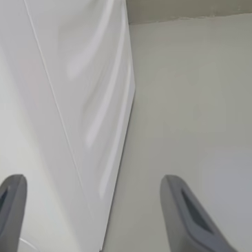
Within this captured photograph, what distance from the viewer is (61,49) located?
11.34 inches

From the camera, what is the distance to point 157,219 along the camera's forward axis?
1.545ft

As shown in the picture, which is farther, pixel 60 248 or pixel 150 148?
pixel 150 148

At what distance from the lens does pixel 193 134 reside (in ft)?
1.931

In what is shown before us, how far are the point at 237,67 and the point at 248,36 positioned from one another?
0.129 m

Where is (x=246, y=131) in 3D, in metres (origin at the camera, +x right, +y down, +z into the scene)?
(0.194, 0.010, 0.578)

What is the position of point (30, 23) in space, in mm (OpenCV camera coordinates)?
(-66, -71, 231)

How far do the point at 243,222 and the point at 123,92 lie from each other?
0.256 m

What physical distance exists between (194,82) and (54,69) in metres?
0.467

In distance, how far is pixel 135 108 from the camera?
660 millimetres

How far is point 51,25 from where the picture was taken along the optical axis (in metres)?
0.266

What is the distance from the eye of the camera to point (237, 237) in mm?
438

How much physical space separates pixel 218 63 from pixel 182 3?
0.726 ft

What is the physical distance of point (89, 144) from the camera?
372mm

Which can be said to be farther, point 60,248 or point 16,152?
point 60,248

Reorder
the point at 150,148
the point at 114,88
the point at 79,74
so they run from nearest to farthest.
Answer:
the point at 79,74
the point at 114,88
the point at 150,148

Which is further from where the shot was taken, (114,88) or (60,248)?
(114,88)

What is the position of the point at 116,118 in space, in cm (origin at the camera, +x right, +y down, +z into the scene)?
(-1.3, -1.1, 51.5)

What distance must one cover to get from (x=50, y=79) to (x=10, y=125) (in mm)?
52

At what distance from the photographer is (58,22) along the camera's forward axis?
27.8 cm

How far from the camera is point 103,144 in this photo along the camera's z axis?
1.405 ft

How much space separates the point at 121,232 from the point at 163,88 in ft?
1.090

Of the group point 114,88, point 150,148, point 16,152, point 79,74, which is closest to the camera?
point 16,152
